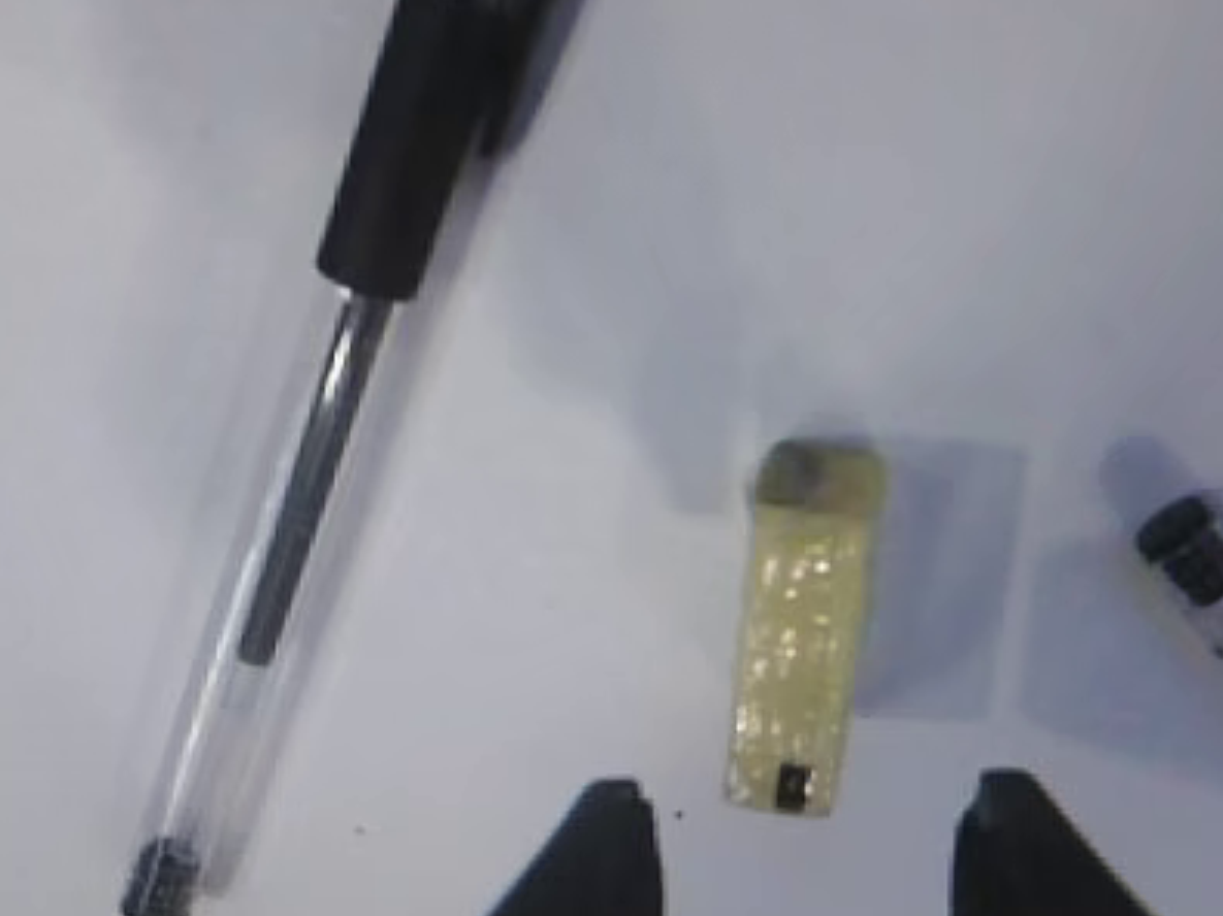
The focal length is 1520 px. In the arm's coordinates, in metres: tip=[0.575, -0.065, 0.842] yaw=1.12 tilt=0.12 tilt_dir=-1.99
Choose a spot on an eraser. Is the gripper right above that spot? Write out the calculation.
Eraser: at (806, 623)
Going straight down, the gripper lands at: (823, 657)
Error right in the picture: about -0.002 m
Error up in the picture: about 0.004 m
Picture right, in the arm's axes = (cos(yaw), sin(yaw)) = (cos(1.12), sin(1.12)) = (0.436, 0.900)
Picture up, in the arm's axes = (-sin(yaw), cos(yaw)) = (-0.900, 0.436)
Move = error right * picture right + error up * picture up = -0.002 * (0.436, 0.900) + 0.004 * (-0.900, 0.436) = (-0.004, 0.000) m
Target = tip + move = (0.575, -0.065) + (-0.004, 0.000) = (0.571, -0.065) m
Distance to move = sqrt((-0.004)^2 + 0.000^2) = 0.004 m
Lined up (within 0.02 m)? 0.004 < 0.02, so yes
